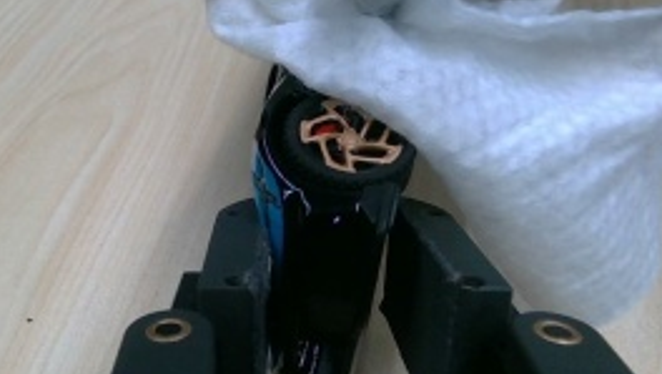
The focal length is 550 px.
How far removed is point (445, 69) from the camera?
89 millimetres

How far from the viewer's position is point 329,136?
8.1 centimetres

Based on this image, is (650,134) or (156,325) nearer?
(156,325)

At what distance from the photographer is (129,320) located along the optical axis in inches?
5.38

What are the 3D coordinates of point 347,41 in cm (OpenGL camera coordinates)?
(0.2, 2.1, -7.9)

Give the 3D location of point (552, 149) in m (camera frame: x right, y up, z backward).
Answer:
(0.035, 0.006, -0.091)

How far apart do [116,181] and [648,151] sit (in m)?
0.14

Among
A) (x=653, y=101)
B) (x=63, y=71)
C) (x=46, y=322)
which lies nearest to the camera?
(x=653, y=101)

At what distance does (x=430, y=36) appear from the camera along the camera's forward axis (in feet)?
0.30

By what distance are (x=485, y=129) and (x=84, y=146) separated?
136 millimetres

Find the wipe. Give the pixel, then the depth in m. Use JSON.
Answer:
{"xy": [525, 119], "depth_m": 0.092}

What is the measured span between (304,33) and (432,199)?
0.10 m

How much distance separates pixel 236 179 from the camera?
16.8 centimetres

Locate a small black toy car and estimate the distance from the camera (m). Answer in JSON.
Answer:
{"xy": [327, 254], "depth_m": 0.082}

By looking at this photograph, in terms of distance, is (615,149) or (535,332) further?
(615,149)

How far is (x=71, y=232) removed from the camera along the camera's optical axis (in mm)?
153

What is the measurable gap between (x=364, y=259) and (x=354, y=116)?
22 mm

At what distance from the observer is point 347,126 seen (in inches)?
3.22

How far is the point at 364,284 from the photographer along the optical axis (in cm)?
8.4
